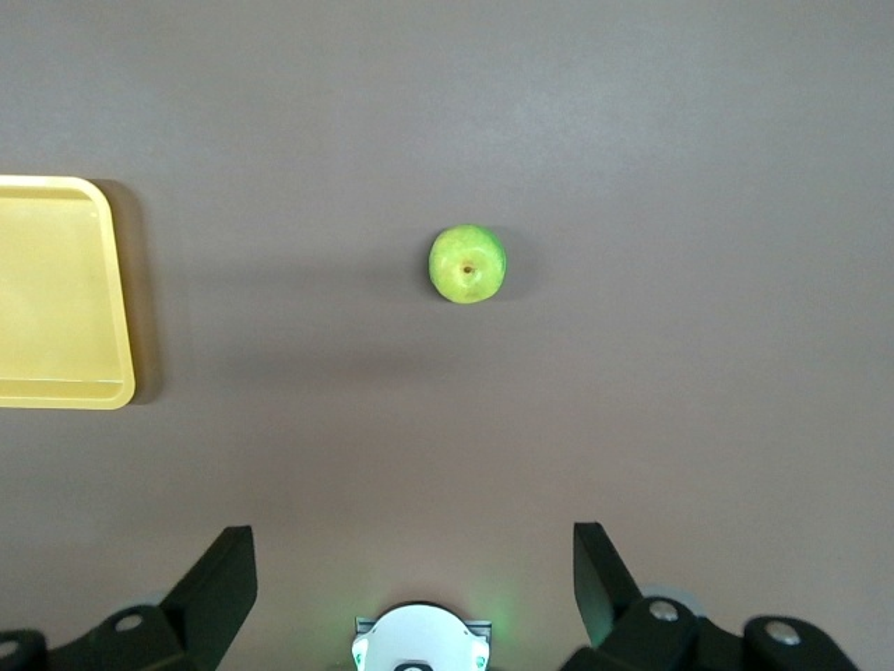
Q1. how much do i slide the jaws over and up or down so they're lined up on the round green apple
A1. Move 3.1 cm to the right and 9.3 cm up.

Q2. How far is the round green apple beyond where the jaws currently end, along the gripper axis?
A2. 38.6 cm in the pointing direction.

